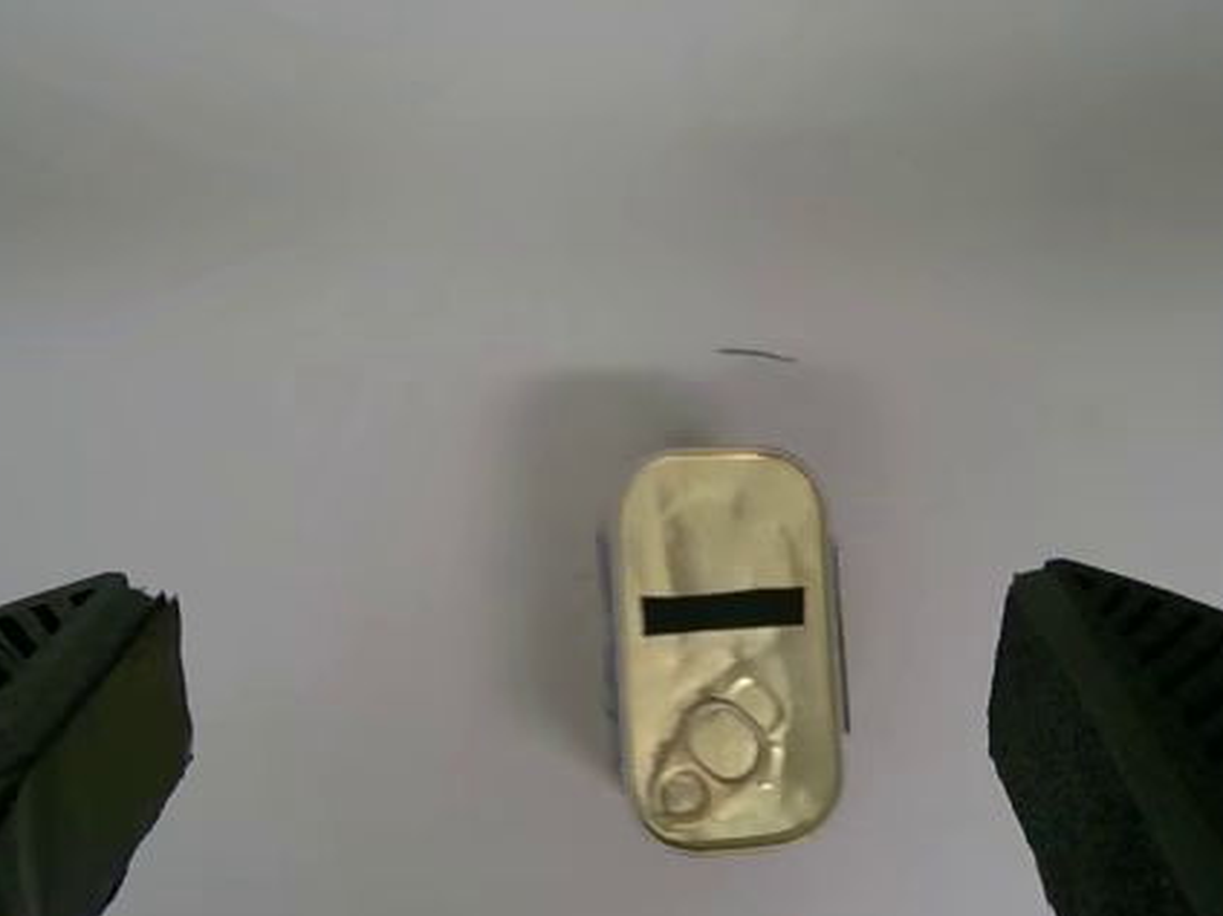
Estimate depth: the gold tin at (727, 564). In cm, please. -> 27.7 cm
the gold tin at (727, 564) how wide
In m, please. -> 0.056 m
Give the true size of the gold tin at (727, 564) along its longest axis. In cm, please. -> 9.6 cm
